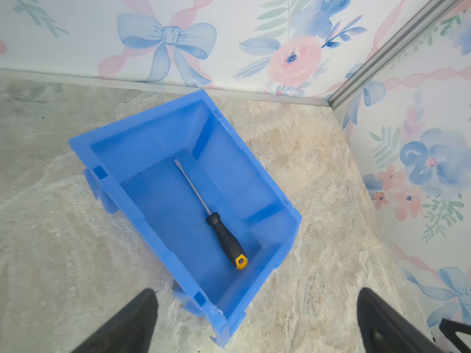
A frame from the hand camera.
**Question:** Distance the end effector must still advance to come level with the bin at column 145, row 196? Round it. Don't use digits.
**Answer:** seventeen centimetres

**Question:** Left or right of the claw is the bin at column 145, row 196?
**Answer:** left

